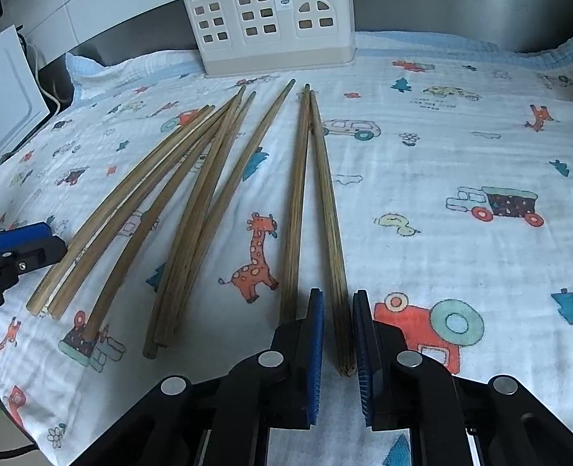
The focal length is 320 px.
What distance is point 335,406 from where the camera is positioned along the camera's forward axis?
103 mm

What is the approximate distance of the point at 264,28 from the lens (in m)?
0.29

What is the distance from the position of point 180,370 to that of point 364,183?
0.14 m

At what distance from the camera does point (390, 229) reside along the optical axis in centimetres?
15.2

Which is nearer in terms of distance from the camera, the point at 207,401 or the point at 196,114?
the point at 207,401

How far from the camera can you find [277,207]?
7.02 inches

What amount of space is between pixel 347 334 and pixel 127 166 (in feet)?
0.78

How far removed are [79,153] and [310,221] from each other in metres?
0.32

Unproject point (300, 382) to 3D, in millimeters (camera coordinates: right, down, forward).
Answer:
(2, 37, 72)

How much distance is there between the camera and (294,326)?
9.7 cm

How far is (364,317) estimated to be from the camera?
0.320 ft

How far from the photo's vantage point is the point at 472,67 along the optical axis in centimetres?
26.7

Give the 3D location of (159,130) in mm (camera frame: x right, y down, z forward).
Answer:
(-130, -99, 286)

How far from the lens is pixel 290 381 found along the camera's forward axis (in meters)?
0.07

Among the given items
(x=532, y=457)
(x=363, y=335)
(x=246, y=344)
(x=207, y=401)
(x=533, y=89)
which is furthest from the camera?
(x=533, y=89)

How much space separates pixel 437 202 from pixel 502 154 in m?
0.07

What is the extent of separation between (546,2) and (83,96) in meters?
0.82

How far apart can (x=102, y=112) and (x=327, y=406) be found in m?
0.47

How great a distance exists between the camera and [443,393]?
5.8 centimetres

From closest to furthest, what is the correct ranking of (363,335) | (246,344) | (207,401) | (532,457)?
(532,457), (207,401), (363,335), (246,344)

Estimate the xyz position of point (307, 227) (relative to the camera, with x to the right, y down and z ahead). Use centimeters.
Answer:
(1.1, -0.3, 16.4)

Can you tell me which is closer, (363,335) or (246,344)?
(363,335)

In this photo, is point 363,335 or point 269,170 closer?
point 363,335
